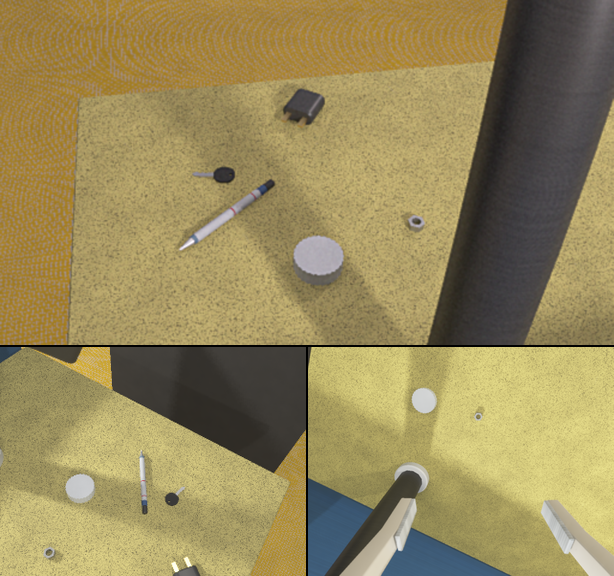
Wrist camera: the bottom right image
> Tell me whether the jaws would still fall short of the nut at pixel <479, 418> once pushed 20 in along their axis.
No.
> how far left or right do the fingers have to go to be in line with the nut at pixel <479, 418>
For the nut at pixel <479, 418>: 24 mm to the right.
